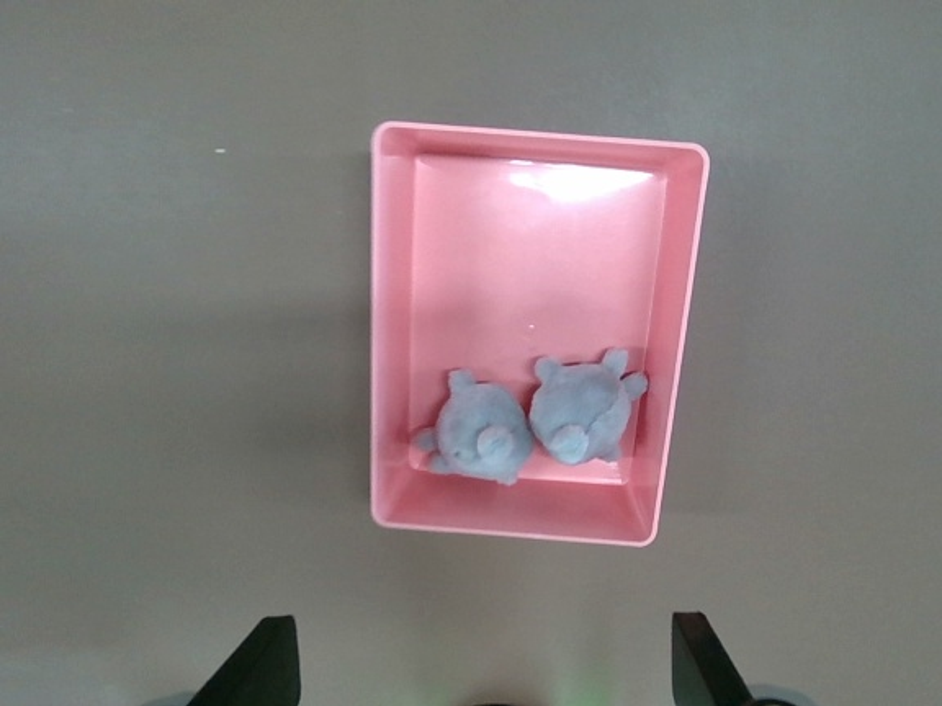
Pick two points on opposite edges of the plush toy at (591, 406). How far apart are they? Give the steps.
Real size ≈ 8.7 cm
Endpoints: (531, 412), (630, 403)
Size in pixels = √((630 − 531)² + (412 − 403)²) = 99 px
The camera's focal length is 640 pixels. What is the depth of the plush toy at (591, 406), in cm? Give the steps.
Depth = focal length × real size / size in pixels = 640 × 8.7 / 99 = 56.2 cm
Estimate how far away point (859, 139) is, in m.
0.52
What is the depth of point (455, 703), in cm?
70.7
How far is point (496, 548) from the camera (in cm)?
64.8
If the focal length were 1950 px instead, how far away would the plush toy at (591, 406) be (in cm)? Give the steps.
Depth = focal length × real size / size in pixels = 1950 × 8.7 / 99 = 171.4 cm
